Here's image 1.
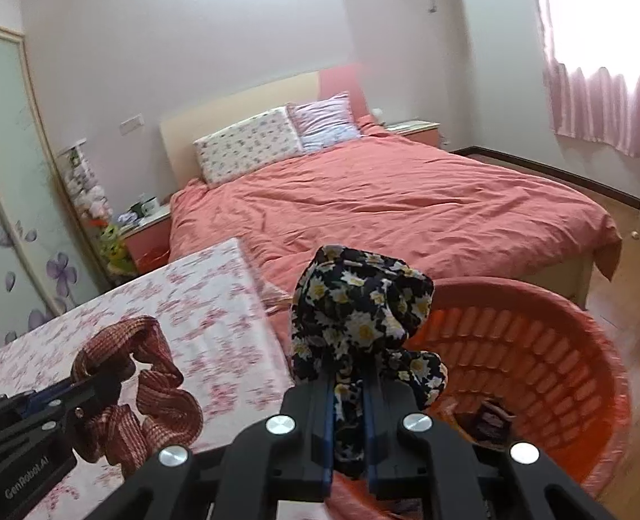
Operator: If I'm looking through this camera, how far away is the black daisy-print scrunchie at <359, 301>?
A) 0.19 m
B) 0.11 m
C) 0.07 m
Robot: B) 0.11 m
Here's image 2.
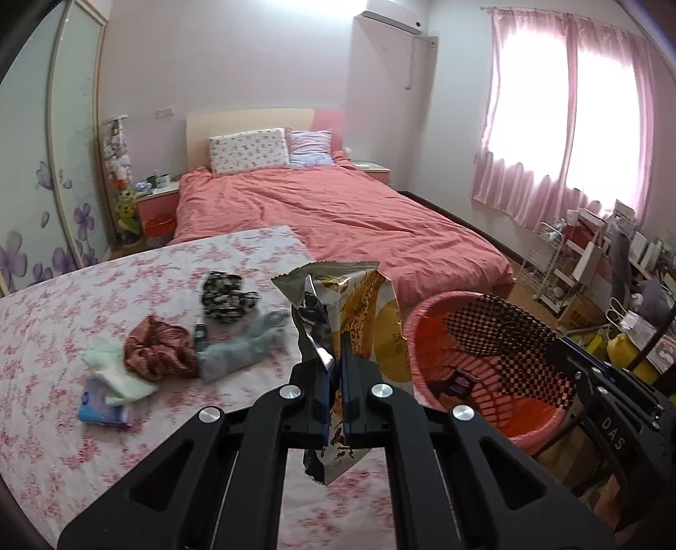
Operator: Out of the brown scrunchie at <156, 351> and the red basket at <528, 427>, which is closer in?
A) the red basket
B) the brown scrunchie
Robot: B) the brown scrunchie
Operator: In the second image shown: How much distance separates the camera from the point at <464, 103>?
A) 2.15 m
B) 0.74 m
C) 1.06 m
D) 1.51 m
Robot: A) 2.15 m
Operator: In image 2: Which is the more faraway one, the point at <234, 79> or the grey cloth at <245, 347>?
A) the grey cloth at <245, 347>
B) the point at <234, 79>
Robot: B) the point at <234, 79>
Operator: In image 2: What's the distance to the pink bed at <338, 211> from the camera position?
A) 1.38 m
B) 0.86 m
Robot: A) 1.38 m
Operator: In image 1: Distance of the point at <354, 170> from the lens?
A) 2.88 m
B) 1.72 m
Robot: B) 1.72 m
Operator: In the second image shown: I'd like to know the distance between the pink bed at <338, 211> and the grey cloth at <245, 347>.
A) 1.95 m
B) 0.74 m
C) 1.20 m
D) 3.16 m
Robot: C) 1.20 m
